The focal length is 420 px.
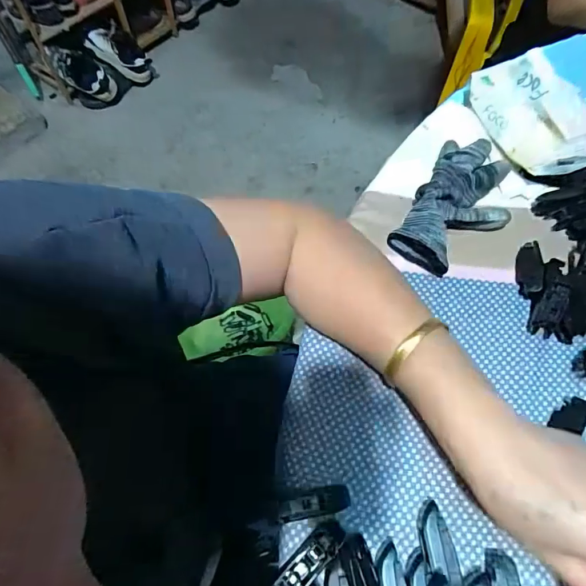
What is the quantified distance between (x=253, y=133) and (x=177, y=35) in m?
0.749

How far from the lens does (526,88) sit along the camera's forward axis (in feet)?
1.328

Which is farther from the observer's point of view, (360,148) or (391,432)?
(360,148)

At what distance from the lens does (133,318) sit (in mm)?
243

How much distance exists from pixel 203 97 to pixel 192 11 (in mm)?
635

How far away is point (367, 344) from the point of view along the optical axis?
1.080 feet

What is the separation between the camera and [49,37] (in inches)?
66.25

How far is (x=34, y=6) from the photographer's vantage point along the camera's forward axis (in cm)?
157.9

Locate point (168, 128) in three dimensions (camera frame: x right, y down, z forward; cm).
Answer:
(-53.8, -71.0, 182.0)

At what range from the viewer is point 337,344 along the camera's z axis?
0.342 meters

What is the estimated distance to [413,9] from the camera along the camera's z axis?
223.4 centimetres

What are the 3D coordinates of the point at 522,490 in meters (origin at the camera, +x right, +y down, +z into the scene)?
(0.121, 0.104, 0.223)

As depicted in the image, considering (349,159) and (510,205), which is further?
(349,159)

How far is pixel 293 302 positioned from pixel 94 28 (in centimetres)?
188.7

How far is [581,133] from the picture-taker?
376 millimetres

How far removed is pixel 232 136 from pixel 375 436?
164.4 cm

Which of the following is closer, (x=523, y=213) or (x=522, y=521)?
(x=522, y=521)

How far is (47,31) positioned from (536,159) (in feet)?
6.535

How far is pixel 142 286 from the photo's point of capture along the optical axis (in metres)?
0.238

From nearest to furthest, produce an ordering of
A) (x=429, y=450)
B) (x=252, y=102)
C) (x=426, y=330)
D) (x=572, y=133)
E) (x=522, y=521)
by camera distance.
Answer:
(x=522, y=521)
(x=426, y=330)
(x=429, y=450)
(x=572, y=133)
(x=252, y=102)

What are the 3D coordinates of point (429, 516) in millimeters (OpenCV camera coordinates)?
(90, 147, 279)

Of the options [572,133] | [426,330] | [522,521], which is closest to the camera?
[522,521]

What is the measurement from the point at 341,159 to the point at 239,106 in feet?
1.508
